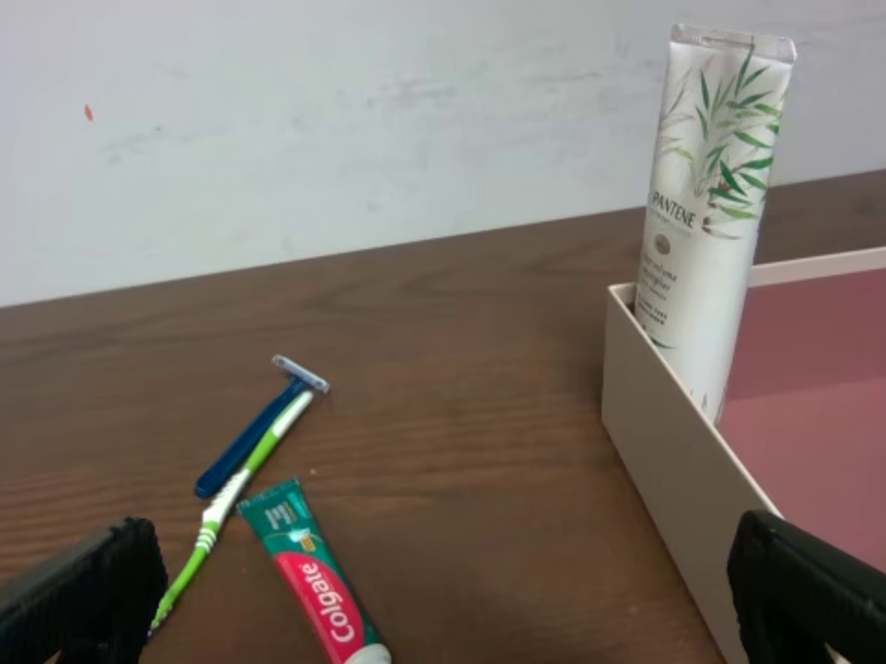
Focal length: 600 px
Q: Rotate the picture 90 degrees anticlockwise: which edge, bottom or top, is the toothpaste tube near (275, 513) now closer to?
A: bottom
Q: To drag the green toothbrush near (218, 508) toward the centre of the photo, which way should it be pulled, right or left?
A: right
